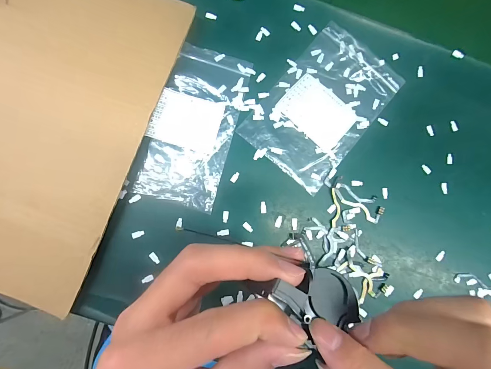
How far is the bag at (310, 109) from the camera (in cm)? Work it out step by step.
Endpoints: (369, 49), (273, 163)
Real size ~ 14.9 cm
Size in the image = sqrt((369 - 273)**2 + (163 - 49)**2) = 149 px
Focal length ~ 270 px
Distance = focal length * real size / size in the image = 270 * 14.9 / 149 = 27.0 cm
